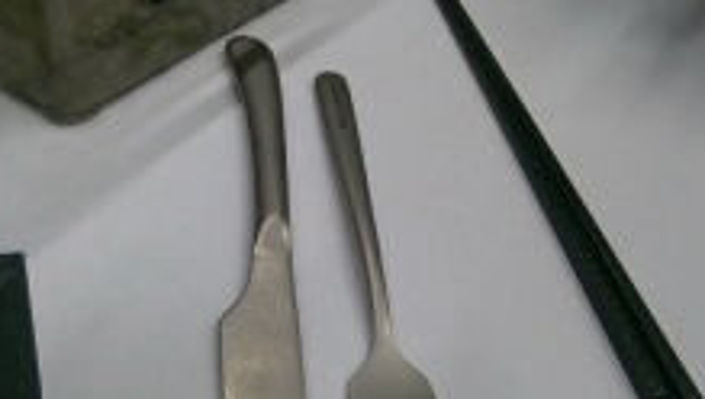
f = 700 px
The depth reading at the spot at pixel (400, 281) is 209 mm.
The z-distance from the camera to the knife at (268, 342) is 182 mm.
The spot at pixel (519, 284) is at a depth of 217 mm.
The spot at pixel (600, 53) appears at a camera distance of 339 mm.
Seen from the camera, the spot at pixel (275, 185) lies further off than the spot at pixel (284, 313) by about 33 mm.
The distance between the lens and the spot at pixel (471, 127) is 275 mm.
